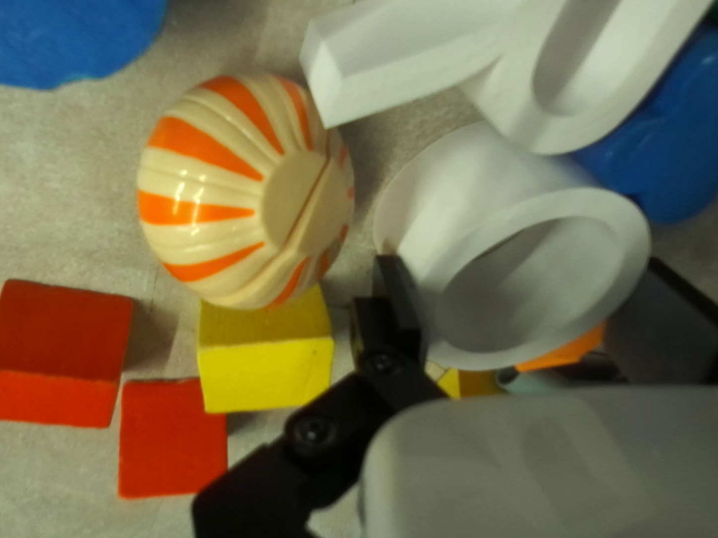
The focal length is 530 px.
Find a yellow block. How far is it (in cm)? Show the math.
Position in the image: (264, 369)
Edge pixels: (197, 360), (334, 341)
Span in the image = √((334 - 197)² + (360 - 341)²) = 138 px
Real span ≈ 4.0 cm
Distance from the camera = focal length × real span / span in the image = 530 × 4.0 / 138 = 15.4 cm
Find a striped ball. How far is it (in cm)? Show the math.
Position in the image: (215, 200)
Edge pixels: (178, 99), (314, 287)
Span in the image = √((314 - 178)² + (287 - 99)²) = 232 px
Real span ≈ 5.2 cm
Distance from the camera = focal length × real span / span in the image = 530 × 5.2 / 232 = 11.9 cm
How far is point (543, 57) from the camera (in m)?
0.11
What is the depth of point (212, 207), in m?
0.11
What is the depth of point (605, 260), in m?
0.14
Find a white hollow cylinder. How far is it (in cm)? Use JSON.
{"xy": [464, 215], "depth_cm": 12.7}
